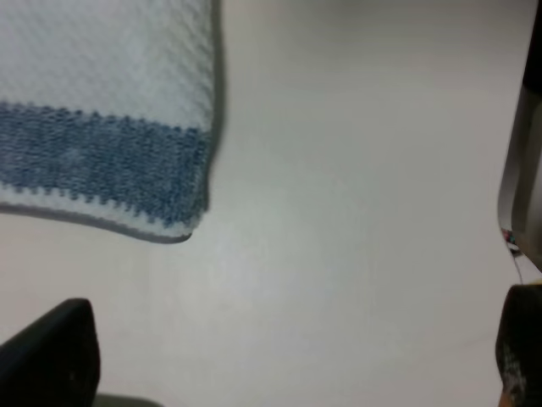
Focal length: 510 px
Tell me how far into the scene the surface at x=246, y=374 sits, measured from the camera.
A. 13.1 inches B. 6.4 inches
A. 13.1 inches
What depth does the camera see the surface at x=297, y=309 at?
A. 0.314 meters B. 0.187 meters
A. 0.314 meters
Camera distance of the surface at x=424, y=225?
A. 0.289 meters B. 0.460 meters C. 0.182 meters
A. 0.289 meters
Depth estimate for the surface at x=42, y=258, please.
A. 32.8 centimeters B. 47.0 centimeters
A. 32.8 centimeters
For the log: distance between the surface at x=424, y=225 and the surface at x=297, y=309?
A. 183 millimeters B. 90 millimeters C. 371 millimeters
B. 90 millimeters
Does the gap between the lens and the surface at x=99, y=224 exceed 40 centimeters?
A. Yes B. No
B. No
